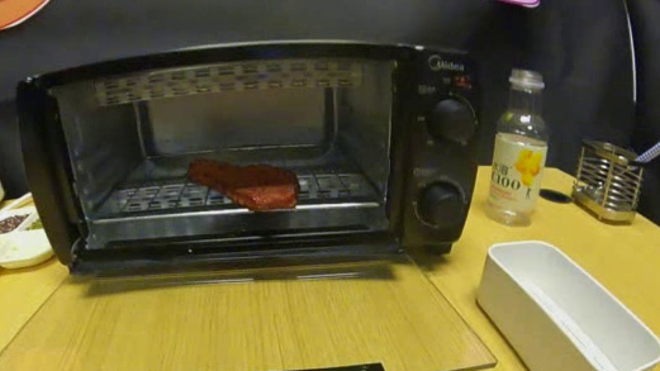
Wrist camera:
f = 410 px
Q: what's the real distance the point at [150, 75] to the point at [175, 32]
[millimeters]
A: 379 mm
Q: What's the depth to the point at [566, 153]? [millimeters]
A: 800 mm
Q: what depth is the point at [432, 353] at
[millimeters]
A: 224 mm
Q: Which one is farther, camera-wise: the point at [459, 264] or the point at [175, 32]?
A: the point at [175, 32]
